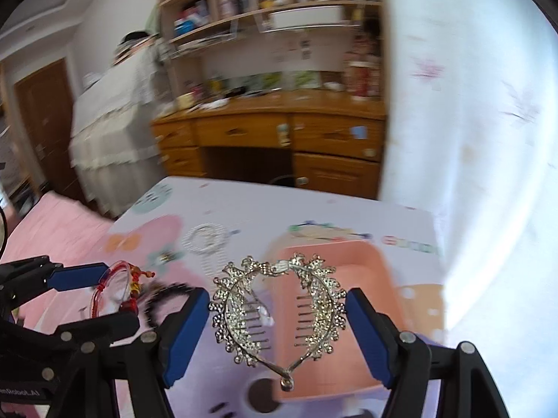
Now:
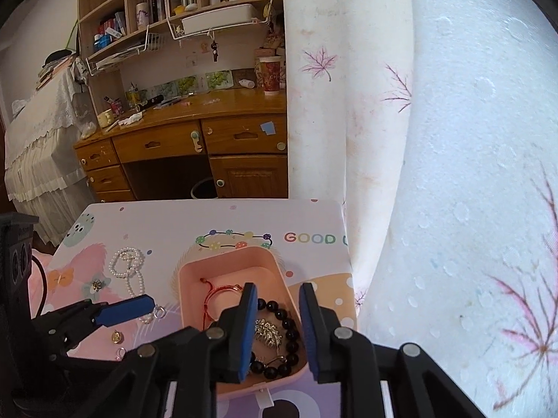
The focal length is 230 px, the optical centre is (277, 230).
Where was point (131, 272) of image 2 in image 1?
[210, 249]
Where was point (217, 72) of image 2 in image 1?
[303, 71]
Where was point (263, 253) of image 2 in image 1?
[369, 250]
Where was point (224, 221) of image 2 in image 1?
[321, 213]
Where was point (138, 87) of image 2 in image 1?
[221, 75]
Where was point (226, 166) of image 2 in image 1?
[311, 165]
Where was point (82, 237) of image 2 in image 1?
[156, 206]
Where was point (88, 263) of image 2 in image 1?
[159, 233]
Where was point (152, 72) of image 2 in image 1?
[236, 63]
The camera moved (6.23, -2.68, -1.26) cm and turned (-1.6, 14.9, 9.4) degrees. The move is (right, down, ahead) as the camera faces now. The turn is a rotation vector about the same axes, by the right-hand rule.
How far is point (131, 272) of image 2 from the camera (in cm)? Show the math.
In image 1: (210, 249)
Lens distortion: too large to triangulate
Depth by eye: about 33.2 cm
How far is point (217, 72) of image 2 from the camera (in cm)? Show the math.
In image 1: (303, 71)
Lens distortion: too large to triangulate
Depth by eye: about 103.0 cm
